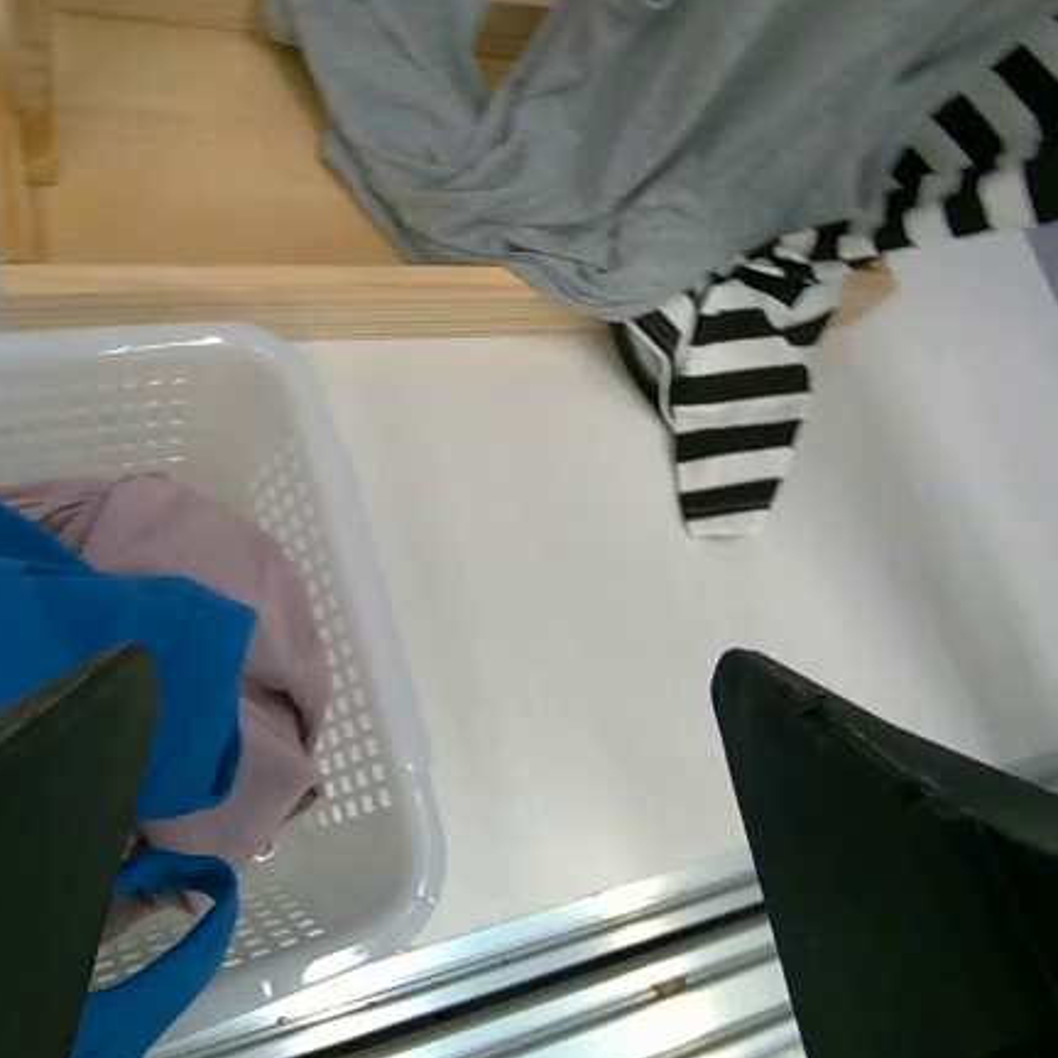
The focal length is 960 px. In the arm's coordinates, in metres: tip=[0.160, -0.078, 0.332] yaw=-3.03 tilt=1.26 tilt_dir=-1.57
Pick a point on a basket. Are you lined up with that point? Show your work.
Basket: pixel (366, 718)
Spot straight below the gripper: (227, 799)
Error right in the picture ≈ 0.051 m
Error up in the picture ≈ 0.033 m
Picture right, in the arm's axes = (cos(yaw), sin(yaw)) = (cos(-3.03), sin(-3.03)) = (-0.994, -0.111)
Picture up, in the arm's axes = (-sin(yaw), cos(yaw)) = (0.111, -0.994)
Move = error right × picture right + error up × picture up = 0.051 × (-0.994, -0.111) + 0.033 × (0.111, -0.994) = (-0.047, -0.038) m
Goal = tip + move = (0.160, -0.078) + (-0.047, -0.038) = (0.113, -0.116) m
Distance to move = √((-0.047)² + (-0.038)²) = 0.060 m
Lined up (within 0.02 m)? 0.060 ≥ 0.02, so no
